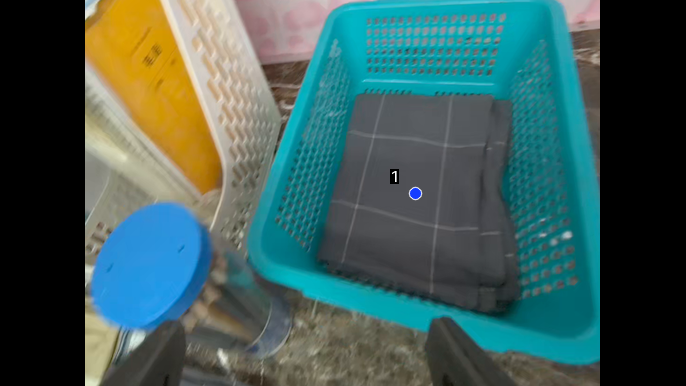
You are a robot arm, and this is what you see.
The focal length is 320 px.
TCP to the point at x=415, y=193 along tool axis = 22 cm
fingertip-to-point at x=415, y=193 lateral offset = Right by 12 cm
